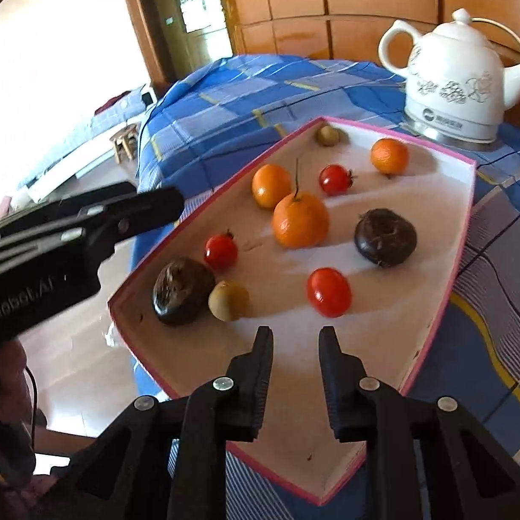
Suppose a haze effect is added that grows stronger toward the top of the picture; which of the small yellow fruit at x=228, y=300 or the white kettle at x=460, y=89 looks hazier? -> The white kettle
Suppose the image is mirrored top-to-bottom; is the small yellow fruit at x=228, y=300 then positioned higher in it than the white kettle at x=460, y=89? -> Yes
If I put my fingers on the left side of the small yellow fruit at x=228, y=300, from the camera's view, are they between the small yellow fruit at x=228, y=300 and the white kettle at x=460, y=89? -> No
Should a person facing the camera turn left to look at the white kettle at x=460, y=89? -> Yes
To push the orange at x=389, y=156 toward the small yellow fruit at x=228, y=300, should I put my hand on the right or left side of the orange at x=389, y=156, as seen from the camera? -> Right
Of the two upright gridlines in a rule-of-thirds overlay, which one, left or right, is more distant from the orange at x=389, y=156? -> Left
